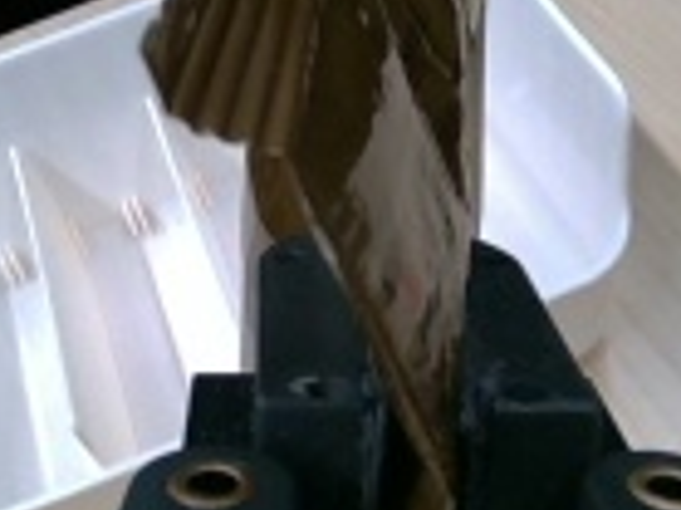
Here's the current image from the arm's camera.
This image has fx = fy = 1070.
* **point (663, 345) depth:** 34.2 centimeters
* **point (487, 492)–point (159, 414) distance:** 27.3 centimeters
* **dist point (560, 429) to point (663, 345):** 27.9 centimeters
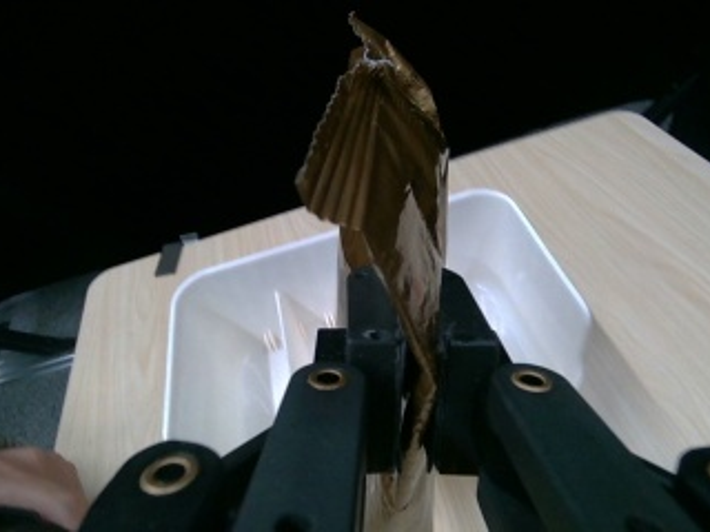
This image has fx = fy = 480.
* **point (189, 415) depth:** 28.0 centimeters
* **point (38, 315)–point (189, 415) distance:** 136.5 centimeters
* **dist point (256, 315) to point (535, 207):** 27.0 centimeters
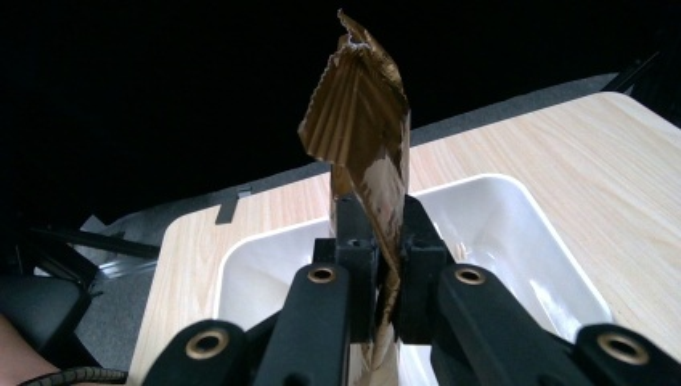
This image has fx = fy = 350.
* **point (363, 279) depth:** 7.8 centimeters
* **point (130, 151)–point (521, 282) distance:** 115.9 centimeters
* **dist point (204, 303) to point (455, 274):** 34.9 centimeters
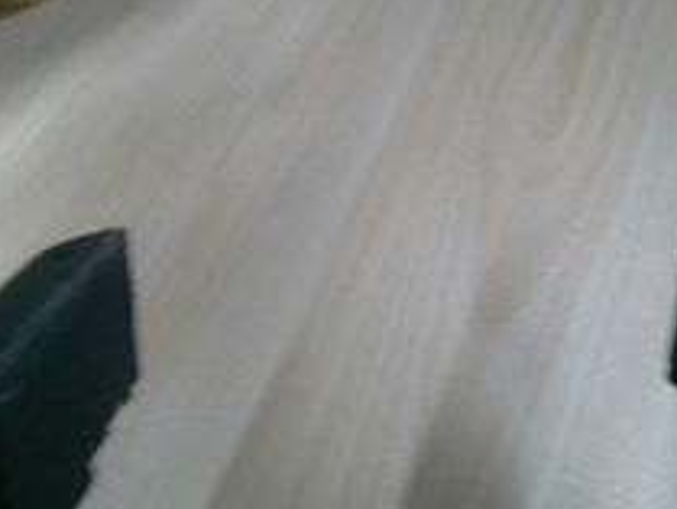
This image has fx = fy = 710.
* **point (325, 248) depth:** 15.6 centimeters
* **point (484, 163)–point (325, 248) distance:** 4.5 centimeters
* **dist point (451, 205) to point (147, 335):** 7.3 centimeters
